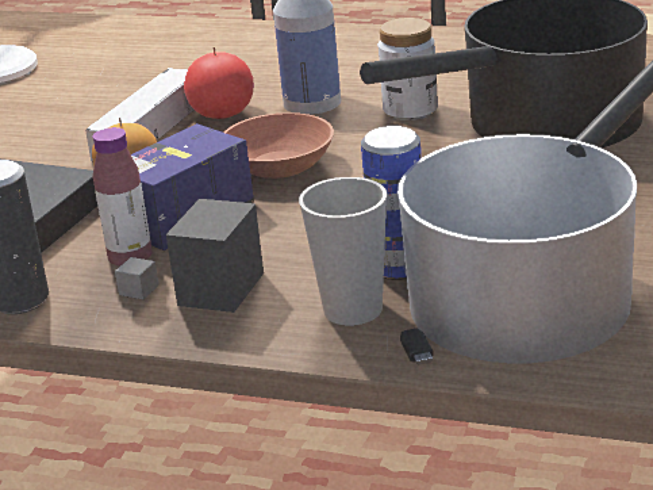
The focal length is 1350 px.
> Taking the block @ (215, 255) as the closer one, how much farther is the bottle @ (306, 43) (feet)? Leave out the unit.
1.2
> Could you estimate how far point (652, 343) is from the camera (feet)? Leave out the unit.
3.7
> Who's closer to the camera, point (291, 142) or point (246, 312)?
point (246, 312)
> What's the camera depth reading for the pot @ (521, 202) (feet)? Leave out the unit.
4.1
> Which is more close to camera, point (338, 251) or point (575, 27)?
point (338, 251)
